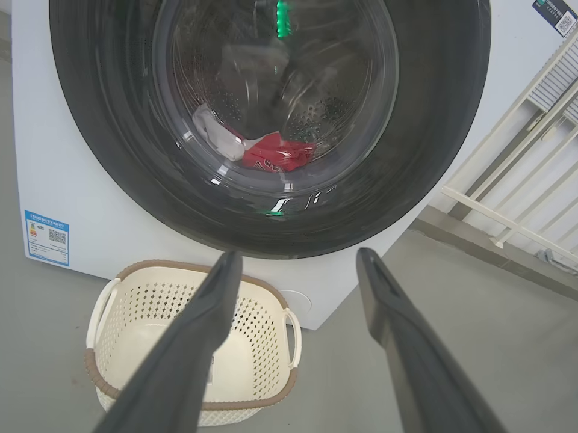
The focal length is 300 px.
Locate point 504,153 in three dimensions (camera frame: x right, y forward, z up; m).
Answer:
(1.012, 1.326, 0.296)

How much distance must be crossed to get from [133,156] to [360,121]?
310mm

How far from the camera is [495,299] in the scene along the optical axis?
1233 mm

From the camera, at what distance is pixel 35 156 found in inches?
16.31

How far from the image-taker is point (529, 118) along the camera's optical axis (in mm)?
1232

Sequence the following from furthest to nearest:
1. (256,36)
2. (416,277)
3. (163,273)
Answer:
1. (416,277)
2. (163,273)
3. (256,36)

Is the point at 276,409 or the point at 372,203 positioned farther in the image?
the point at 276,409

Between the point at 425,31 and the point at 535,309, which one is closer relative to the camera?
the point at 425,31

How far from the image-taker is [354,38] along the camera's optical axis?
0.353m

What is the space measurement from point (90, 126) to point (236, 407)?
0.401 m

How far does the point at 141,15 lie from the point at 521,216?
5.801ft

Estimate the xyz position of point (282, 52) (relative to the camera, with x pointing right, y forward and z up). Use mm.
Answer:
(-7, 408, 224)

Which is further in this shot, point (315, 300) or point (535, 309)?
point (535, 309)

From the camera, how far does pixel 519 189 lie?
4.456ft

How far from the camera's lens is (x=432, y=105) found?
13.64 inches

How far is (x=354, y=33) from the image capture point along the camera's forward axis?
348 mm

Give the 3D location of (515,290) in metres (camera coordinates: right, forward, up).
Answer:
(1.144, 1.386, -0.374)

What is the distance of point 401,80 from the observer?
34.5cm

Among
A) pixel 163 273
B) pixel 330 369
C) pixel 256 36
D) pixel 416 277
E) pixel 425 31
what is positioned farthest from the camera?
pixel 416 277

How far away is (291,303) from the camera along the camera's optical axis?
0.608 metres

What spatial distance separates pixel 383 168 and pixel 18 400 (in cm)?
60.3

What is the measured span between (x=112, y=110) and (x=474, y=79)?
41.9 cm

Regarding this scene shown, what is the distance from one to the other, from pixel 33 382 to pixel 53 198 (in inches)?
10.79
